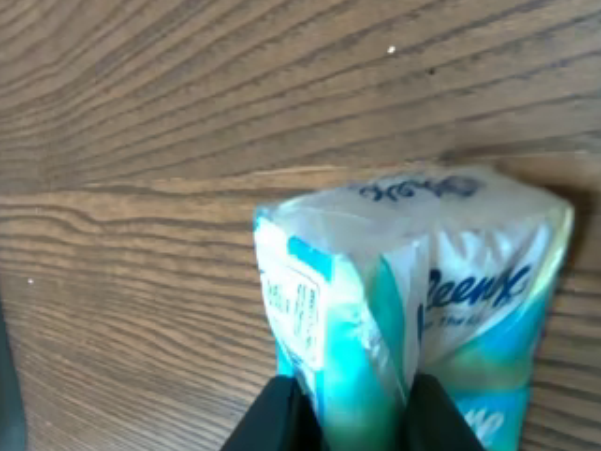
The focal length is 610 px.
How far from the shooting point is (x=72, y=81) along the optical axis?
0.774ft

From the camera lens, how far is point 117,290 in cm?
24.4

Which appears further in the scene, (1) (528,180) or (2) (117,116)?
(2) (117,116)

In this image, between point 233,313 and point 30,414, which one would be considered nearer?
point 233,313

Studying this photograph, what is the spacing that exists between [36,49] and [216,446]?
172mm

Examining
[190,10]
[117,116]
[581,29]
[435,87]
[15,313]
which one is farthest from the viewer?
[15,313]

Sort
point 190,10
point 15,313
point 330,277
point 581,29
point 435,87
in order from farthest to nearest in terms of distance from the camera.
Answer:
point 15,313
point 190,10
point 435,87
point 581,29
point 330,277

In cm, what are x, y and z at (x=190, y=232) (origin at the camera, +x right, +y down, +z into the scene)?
(-3.5, 0.2, 20.0)

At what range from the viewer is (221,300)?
195 millimetres

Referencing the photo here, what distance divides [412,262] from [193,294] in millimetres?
135

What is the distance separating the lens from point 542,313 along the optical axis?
0.110m

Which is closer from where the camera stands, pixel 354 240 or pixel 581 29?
pixel 354 240

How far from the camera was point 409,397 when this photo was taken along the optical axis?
85 mm

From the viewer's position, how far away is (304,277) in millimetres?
82

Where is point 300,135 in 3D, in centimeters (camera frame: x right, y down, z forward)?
(0.0, -2.3, 15.6)

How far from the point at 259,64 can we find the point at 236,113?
0.055ft

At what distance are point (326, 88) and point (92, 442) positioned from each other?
0.729ft

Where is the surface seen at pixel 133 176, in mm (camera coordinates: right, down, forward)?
(-58, -17, 218)

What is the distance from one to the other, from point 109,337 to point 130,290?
3.2cm

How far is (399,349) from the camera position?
0.257 feet

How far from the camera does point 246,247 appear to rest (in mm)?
181

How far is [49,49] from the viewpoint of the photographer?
24.3 centimetres

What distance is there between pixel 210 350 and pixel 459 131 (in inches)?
4.73
